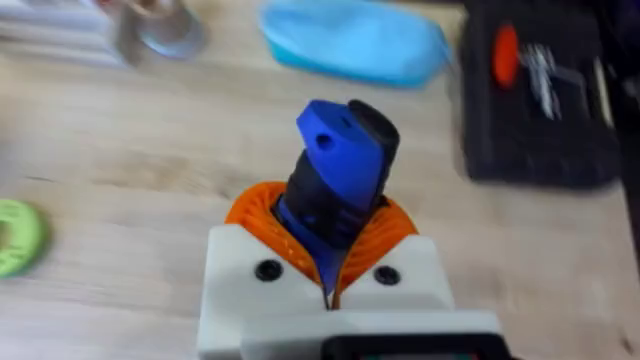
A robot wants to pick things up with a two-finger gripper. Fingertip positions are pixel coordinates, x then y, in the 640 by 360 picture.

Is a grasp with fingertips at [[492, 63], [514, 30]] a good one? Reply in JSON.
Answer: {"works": false, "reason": "finger_hits_object"}

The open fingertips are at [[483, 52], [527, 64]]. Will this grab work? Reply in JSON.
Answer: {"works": true}

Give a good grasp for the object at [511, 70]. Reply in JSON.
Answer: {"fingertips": [[485, 53], [520, 59]]}

